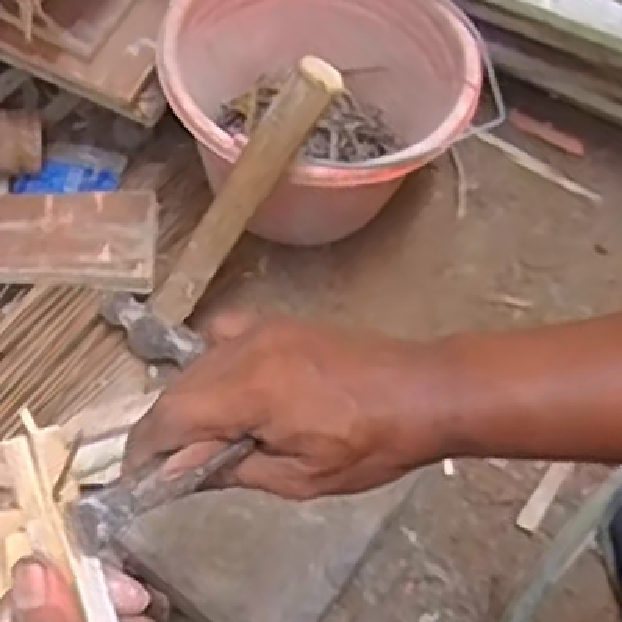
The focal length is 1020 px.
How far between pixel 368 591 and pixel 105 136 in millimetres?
500

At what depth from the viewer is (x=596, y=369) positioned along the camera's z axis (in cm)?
40.4

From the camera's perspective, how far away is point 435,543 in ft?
2.741

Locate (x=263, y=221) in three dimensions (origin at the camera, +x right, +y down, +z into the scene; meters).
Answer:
(-0.043, -0.080, 0.910)

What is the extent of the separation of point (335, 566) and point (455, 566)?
17.4 centimetres

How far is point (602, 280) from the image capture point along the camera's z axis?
3.206 feet

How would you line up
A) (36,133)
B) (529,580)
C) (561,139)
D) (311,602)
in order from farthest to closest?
(561,139) > (36,133) > (529,580) > (311,602)

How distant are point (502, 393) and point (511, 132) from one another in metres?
0.640

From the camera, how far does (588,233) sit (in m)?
0.986

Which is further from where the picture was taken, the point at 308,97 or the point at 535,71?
the point at 535,71

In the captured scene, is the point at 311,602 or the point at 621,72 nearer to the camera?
the point at 311,602

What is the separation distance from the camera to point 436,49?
34.36 inches

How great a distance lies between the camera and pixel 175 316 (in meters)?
0.820

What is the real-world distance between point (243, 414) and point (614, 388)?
14.5 centimetres

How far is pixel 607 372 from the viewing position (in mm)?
403

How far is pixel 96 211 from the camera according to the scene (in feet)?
2.866

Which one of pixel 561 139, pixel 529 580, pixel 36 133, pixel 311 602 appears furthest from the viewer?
pixel 561 139

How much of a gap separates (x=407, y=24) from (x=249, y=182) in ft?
0.842

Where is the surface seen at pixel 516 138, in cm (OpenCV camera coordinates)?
(19.8, -16.8, 100.5)

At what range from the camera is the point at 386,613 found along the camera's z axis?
0.796m

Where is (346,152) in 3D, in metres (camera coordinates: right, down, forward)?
(0.032, -0.147, 0.947)

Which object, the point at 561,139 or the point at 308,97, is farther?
the point at 561,139

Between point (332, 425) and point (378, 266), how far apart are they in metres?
0.514
